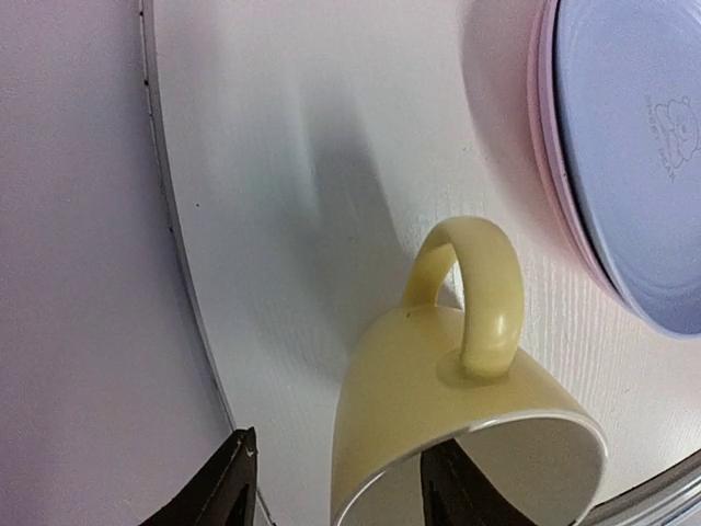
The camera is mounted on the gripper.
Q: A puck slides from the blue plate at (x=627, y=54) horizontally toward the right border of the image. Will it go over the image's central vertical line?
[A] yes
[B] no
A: [B] no
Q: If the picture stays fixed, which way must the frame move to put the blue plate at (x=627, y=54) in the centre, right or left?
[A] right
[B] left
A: [A] right
